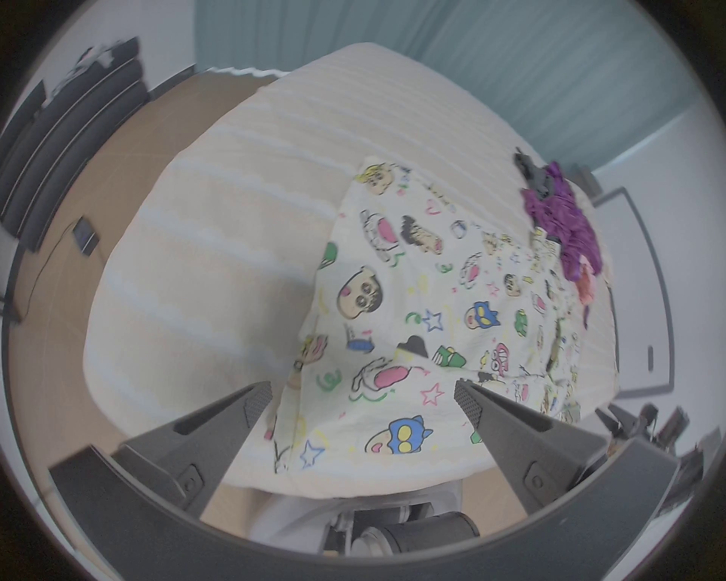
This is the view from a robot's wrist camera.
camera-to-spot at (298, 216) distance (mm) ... 191
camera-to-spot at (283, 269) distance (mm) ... 172
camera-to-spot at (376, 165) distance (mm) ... 243
